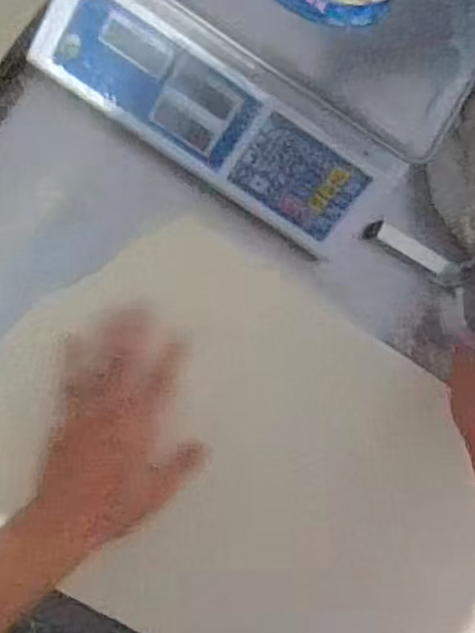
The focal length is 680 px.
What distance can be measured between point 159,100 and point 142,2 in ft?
0.27

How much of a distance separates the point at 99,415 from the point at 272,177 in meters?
0.26

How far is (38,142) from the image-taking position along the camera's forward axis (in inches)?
24.94

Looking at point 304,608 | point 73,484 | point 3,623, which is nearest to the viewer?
point 3,623

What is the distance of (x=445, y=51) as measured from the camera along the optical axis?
586 mm

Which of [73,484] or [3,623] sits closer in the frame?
[3,623]

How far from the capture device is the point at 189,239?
66.4 cm

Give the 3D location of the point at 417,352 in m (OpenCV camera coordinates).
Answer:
(0.180, 0.035, 0.693)

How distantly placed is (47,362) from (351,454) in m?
0.33

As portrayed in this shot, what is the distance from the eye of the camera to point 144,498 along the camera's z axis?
0.56 metres

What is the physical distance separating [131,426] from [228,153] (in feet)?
0.83

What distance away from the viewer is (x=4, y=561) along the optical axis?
48.1 cm

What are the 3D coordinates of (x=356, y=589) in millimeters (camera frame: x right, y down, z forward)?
(117, 268, 698)

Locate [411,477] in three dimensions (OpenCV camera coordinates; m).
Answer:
(0.173, 0.160, 0.699)

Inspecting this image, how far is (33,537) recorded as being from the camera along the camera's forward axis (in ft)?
1.63

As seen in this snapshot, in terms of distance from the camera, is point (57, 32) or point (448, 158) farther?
point (448, 158)

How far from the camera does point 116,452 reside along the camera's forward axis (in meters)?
0.55

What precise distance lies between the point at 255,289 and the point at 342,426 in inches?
6.63

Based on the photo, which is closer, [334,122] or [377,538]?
[334,122]

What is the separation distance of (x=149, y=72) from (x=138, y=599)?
0.48 meters

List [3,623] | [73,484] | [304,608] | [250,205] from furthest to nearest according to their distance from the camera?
[304,608], [250,205], [73,484], [3,623]

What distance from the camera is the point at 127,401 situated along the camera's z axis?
0.56 metres

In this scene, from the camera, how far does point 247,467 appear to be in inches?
27.99
